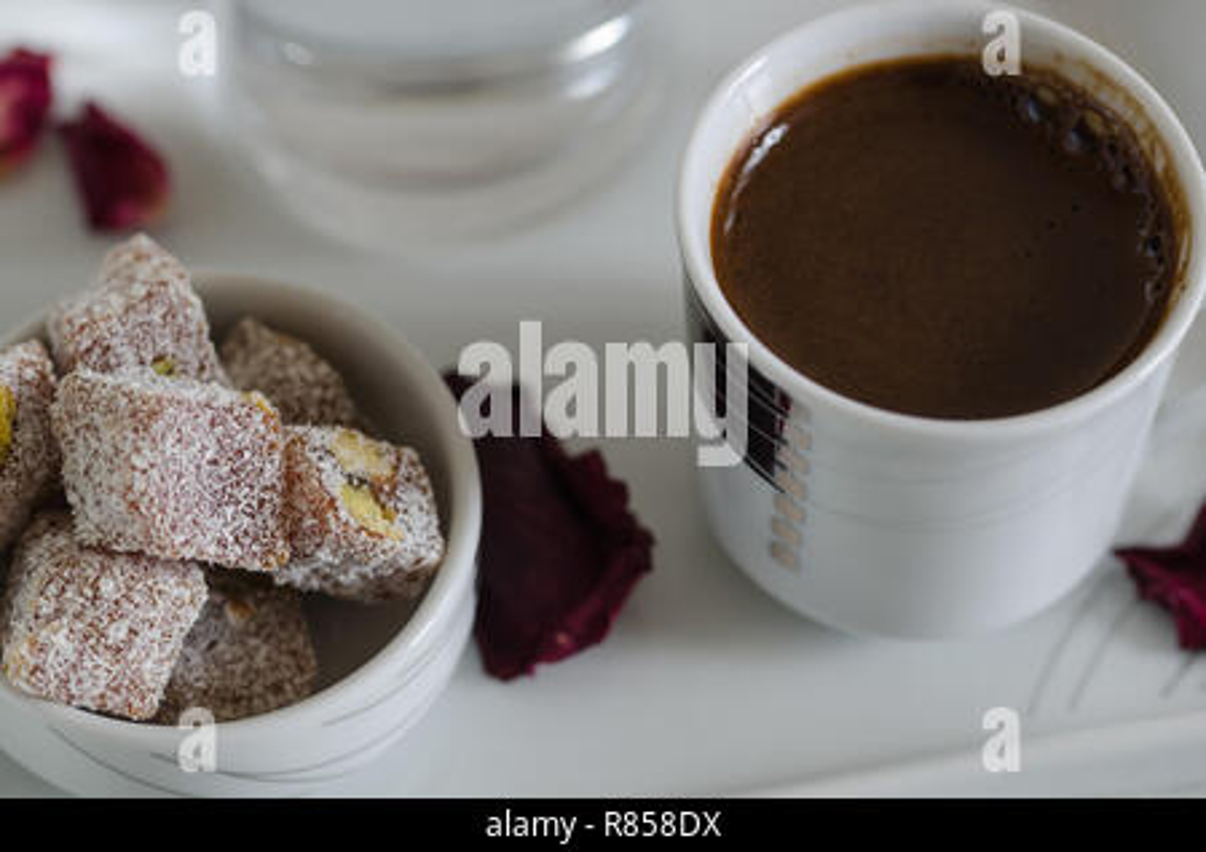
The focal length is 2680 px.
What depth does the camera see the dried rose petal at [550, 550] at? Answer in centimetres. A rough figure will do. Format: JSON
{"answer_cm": 33}

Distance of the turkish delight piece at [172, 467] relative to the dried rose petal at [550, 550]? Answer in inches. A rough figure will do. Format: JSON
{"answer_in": 2}

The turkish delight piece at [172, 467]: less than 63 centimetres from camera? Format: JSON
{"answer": true}

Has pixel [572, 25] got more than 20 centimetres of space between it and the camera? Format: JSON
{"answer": true}

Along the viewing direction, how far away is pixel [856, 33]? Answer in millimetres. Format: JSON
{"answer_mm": 306}

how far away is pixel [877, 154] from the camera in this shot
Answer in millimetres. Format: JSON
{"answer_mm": 306}

